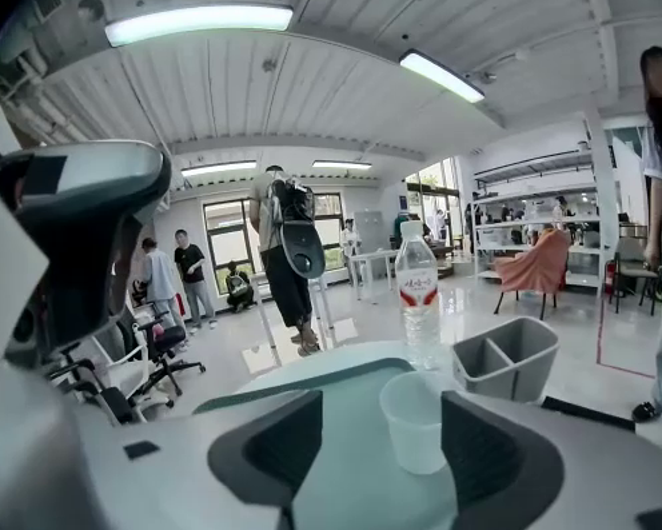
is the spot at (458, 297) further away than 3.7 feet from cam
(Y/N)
Y.

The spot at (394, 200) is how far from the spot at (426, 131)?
~10 feet.

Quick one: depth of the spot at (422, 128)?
~10 feet.

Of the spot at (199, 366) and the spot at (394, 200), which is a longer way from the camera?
The spot at (394, 200).

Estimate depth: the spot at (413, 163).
~15 feet.

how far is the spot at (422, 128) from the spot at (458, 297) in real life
~10 feet.

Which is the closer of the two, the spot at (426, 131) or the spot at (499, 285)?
The spot at (499, 285).

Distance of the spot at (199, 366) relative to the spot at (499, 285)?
~14 feet.

